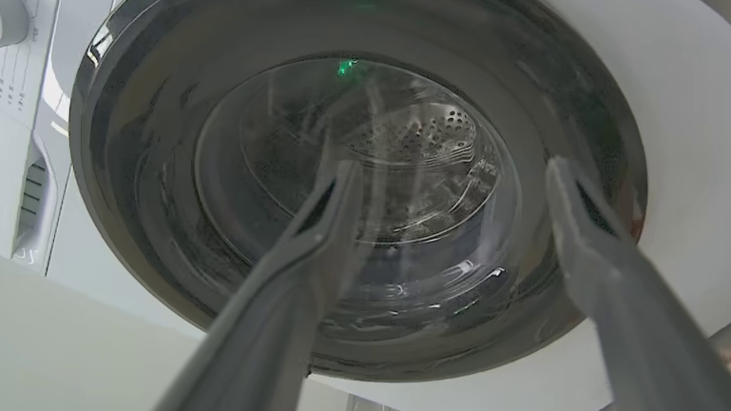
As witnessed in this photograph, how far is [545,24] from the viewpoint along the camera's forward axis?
0.974ft

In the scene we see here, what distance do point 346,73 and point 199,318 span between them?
1.032ft

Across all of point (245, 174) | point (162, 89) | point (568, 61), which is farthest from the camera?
point (245, 174)

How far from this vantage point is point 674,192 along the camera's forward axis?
39.5 cm

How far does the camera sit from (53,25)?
433 millimetres

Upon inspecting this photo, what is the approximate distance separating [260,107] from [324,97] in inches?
2.19

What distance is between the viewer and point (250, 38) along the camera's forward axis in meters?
0.350

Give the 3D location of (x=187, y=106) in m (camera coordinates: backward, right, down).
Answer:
(-0.402, -0.143, -0.082)

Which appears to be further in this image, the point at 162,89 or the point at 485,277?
the point at 485,277

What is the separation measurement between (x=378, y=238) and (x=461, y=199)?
0.111 m

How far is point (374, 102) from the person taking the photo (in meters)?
0.439

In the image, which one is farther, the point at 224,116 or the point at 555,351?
the point at 555,351

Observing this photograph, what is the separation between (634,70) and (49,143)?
0.540m

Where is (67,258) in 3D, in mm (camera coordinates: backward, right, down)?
(-575, -320, 54)

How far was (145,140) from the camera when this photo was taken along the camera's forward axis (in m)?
0.430

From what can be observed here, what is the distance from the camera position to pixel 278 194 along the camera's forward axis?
1.709 feet

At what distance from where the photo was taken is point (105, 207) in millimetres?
473

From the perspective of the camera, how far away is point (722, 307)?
0.477 metres

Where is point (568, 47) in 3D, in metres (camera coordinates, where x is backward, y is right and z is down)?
(-0.303, 0.142, -0.111)

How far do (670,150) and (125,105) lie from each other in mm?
460

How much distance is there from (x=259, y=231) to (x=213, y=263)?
0.054 meters

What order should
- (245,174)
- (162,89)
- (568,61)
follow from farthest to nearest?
(245,174) > (162,89) > (568,61)

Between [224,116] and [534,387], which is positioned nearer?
[224,116]
